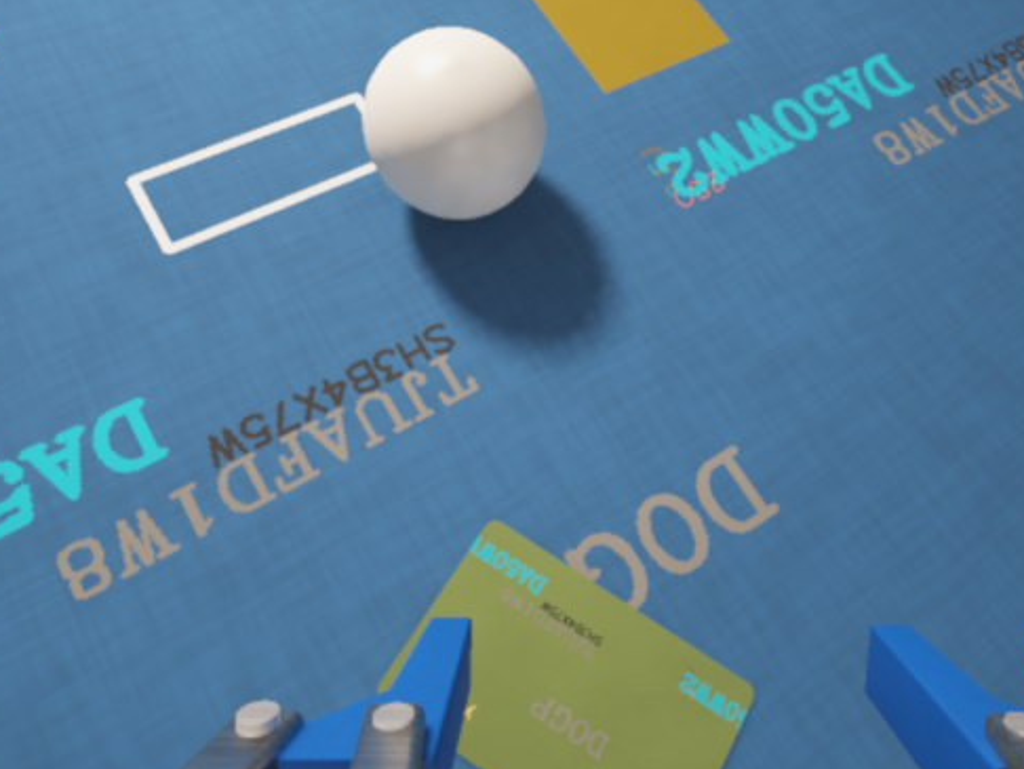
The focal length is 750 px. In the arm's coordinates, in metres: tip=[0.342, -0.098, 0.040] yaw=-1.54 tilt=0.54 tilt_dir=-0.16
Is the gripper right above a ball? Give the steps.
Ball: pixel (454, 123)
Going straight down, the gripper lands at: (585, 666)
Error right in the image ≈ -0.044 m
Error up in the image ≈ 0.133 m
Image right, in the arm's axes = (cos(yaw), sin(yaw)) = (cos(-1.54), sin(-1.54)) = (0.031, -1.000)
Image up, in the arm's axes = (-sin(yaw), cos(yaw)) = (1.000, 0.031)
Move = error right × image right + error up × image up = -0.044 × (0.031, -1.000) + 0.133 × (1.000, 0.031) = (0.132, 0.048) m
Goal = tip + move = (0.342, -0.098) + (0.132, 0.048) = (0.474, -0.050) m
Distance to move = √(0.132² + 0.048²) = 0.140 m
Lined up (within 0.02 m)? 0.140 ≥ 0.02, so no
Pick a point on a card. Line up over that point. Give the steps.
Card: pixel (586, 702)
Going straight down, the gripper lands at: (585, 666)
Error right in the image ≈ 0.000 m
Error up in the image ≈ -0.009 m
Image right, in the arm's axes = (cos(yaw), sin(yaw)) = (cos(-1.54), sin(-1.54)) = (0.031, -1.000)
Image up, in the arm's axes = (-sin(yaw), cos(yaw)) = (1.000, 0.031)
Move = error right × image right + error up × image up = 0.000 × (0.031, -1.000) + (-0.009) × (1.000, 0.031) = (-0.009, 0.000) m
Goal = tip + move = (0.342, -0.098) + (-0.009, 0.000) = (0.333, -0.098) m
Distance to move = √((-0.009)² + 0.000²) = 0.009 m
Already lined up (within 0.02 m)? 0.009 < 0.02, so yes
